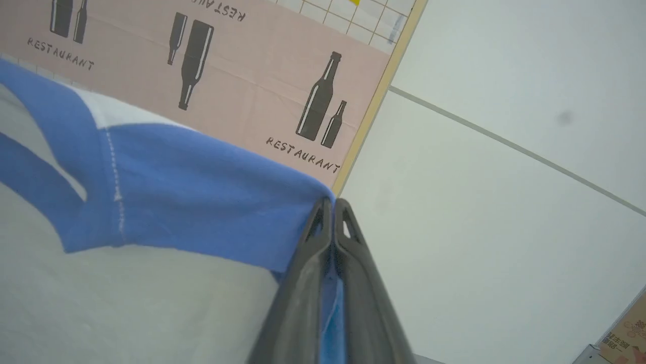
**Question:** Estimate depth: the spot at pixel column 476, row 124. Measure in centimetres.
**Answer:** 68.5 cm, roughly.

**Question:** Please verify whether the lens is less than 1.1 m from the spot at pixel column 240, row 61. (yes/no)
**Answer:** Yes.

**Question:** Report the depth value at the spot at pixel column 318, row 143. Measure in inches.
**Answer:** The depth is 21.5 in.

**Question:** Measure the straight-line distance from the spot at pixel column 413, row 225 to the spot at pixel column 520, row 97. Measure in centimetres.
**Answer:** The distance is about 46.4 cm.

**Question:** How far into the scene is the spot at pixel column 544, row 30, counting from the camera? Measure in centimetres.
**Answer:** The camera is 61.8 cm from the spot at pixel column 544, row 30.

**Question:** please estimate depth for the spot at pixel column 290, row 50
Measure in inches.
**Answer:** I'd estimate 19.6 in.

